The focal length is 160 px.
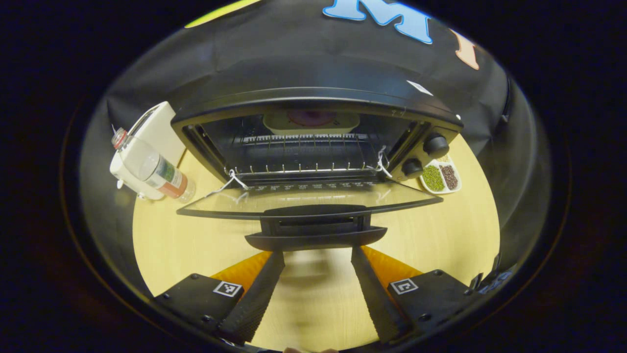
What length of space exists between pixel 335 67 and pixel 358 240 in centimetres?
21.7

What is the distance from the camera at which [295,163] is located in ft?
0.940

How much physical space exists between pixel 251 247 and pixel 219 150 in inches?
7.08

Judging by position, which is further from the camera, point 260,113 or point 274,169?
point 274,169

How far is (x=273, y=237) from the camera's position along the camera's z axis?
107 millimetres

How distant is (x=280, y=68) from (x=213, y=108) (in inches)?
3.92

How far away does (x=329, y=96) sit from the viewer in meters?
0.114

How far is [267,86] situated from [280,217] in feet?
0.436

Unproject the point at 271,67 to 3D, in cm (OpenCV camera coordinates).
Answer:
(-5.3, -15.9, 14.4)

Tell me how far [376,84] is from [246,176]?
10.09 inches

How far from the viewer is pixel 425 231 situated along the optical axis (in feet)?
0.777

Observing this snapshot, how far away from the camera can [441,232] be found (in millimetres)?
232

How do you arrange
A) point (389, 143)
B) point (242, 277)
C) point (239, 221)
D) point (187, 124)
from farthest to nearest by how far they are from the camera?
point (239, 221)
point (389, 143)
point (187, 124)
point (242, 277)

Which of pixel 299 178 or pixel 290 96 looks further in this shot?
pixel 299 178

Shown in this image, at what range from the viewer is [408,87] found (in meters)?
0.140

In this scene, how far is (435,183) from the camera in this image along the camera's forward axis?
0.918 feet

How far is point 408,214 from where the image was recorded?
259mm

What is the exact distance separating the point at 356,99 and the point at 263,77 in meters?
0.103

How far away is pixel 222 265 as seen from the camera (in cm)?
19.9

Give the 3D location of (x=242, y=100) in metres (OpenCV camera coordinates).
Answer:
(-0.060, -0.075, 0.108)

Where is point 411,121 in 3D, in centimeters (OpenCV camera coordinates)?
(11.9, -7.8, 15.2)

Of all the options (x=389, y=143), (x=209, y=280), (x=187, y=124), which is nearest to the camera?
(x=209, y=280)
